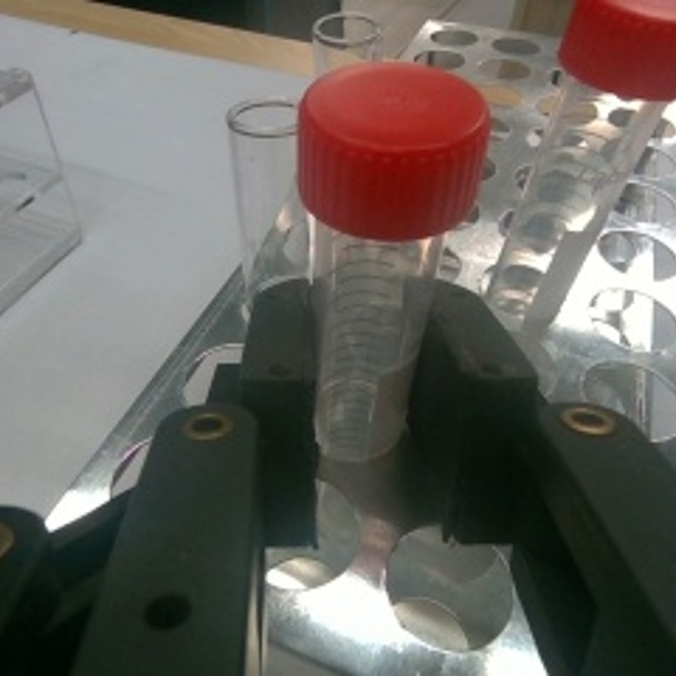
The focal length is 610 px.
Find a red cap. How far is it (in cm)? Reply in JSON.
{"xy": [390, 116], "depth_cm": 5.7}
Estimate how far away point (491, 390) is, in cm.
7.3
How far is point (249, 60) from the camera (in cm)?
44.5
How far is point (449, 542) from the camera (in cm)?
8.6
